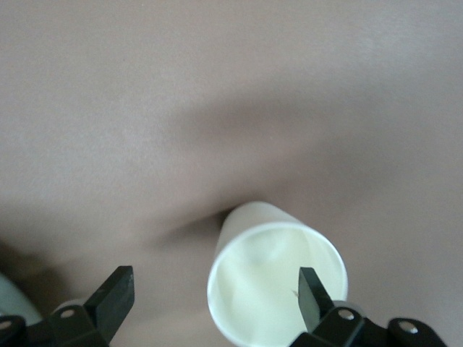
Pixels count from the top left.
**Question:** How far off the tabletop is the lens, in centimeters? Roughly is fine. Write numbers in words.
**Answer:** Twenty-two centimetres.

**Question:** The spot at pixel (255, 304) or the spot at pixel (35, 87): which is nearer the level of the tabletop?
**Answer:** The spot at pixel (35, 87).

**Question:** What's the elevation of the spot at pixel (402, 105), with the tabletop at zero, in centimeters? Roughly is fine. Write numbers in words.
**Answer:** Zero centimetres.

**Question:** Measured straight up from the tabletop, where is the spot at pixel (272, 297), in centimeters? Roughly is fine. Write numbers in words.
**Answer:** Four centimetres.

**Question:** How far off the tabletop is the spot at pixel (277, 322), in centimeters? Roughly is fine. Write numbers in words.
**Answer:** Seven centimetres.

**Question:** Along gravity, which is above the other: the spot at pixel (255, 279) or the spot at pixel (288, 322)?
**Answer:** The spot at pixel (288, 322).

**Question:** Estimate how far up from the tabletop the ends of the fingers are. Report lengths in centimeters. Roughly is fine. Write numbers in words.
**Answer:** Seven centimetres.

